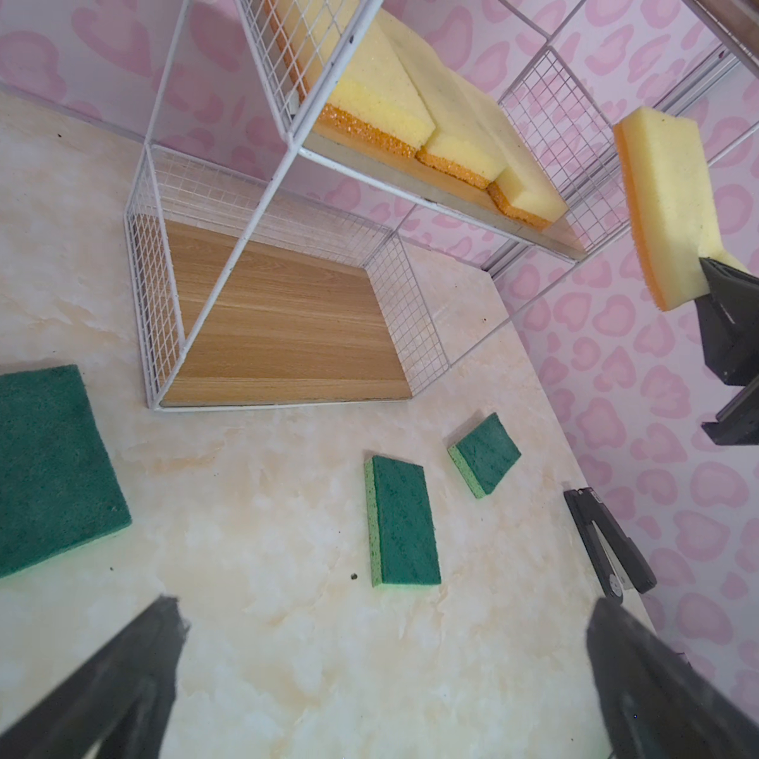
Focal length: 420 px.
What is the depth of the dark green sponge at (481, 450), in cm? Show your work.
Physical size ≈ 6.9 cm
Opposite edges: (470, 432), (500, 479)
Apparent size = √((500 − 470)² + (479 − 432)²) = 56 px
Depth = focal length × physical size ÷ apparent size = 420 × 6.9 ÷ 56 = 51.8 cm
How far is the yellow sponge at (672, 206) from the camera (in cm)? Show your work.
Physical size ≈ 11.4 cm
Opposite edges: (639, 107), (702, 295)
Apparent size = √((702 − 639)² + (295 − 107)²) = 198 px
Depth = focal length × physical size ÷ apparent size = 420 × 11.4 ÷ 198 = 24.2 cm
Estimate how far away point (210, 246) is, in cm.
44.2
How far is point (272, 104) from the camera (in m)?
0.199
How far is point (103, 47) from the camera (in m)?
0.419
